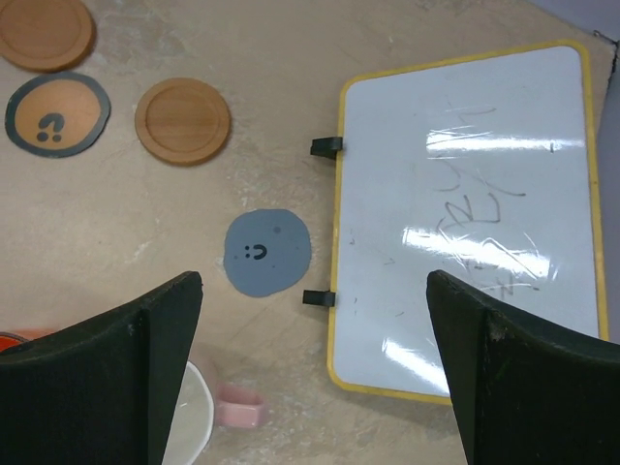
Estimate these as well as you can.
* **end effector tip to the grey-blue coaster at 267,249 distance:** 225 mm
